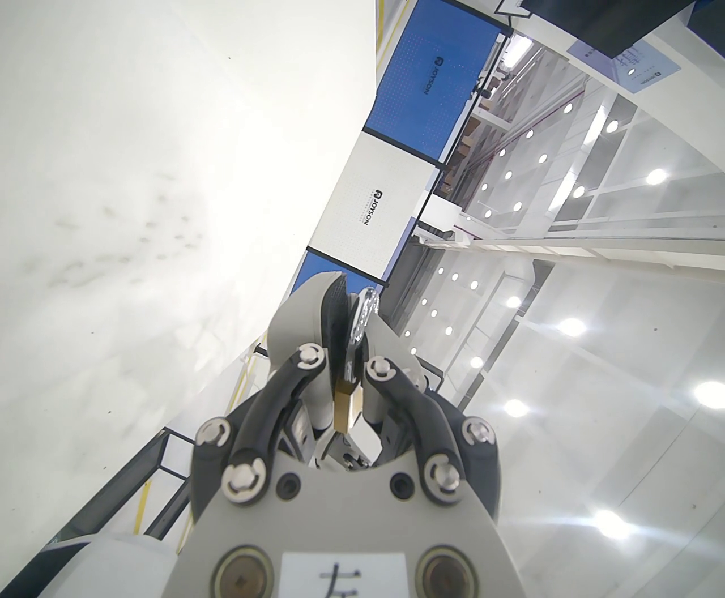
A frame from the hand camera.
Input: Point (610, 266) or the silver shackle near (359, 320), which one's closer?
Output: Looks like the silver shackle near (359, 320).
Input: Distance of point (154, 87) from the lens, in centimetres?
Output: 12 cm.
Input: Is it the case that point (463, 40) lies farther from the camera than point (618, 276)?
Output: No.
Input: What's the range from the camera to point (413, 152), in centimetres?
Output: Close to 284 cm.
